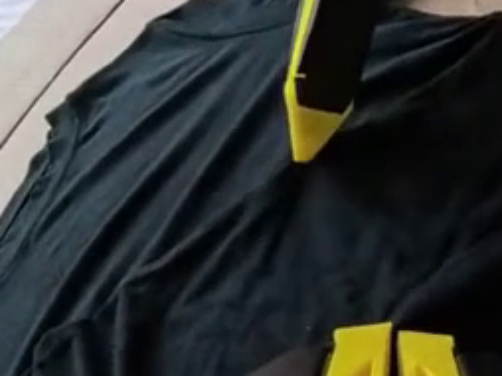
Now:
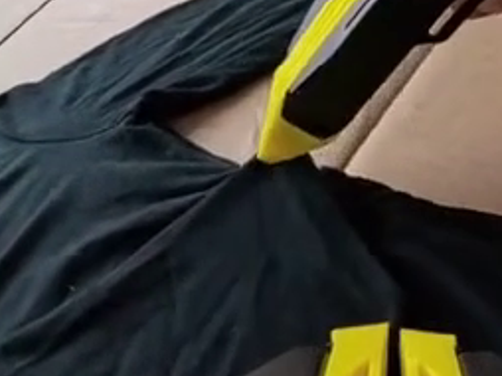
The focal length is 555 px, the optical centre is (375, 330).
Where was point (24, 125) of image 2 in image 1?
[214, 26]
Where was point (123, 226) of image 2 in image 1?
[376, 74]
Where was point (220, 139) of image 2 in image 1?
[441, 7]
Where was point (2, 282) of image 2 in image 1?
[243, 142]
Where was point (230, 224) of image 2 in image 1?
[495, 55]
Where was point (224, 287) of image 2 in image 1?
out of view
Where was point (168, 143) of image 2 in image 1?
[394, 12]
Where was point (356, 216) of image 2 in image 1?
out of view
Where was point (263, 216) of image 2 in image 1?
out of view
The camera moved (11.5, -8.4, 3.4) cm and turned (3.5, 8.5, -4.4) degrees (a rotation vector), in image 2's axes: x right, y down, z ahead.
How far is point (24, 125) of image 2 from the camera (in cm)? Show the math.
In image 1: (214, 26)
Lens distortion: too large to triangulate
Depth by eye ≈ 42.1 cm
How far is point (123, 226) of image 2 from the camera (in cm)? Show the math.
In image 1: (376, 74)
Lens distortion: too large to triangulate
Depth by eye ≈ 31.6 cm
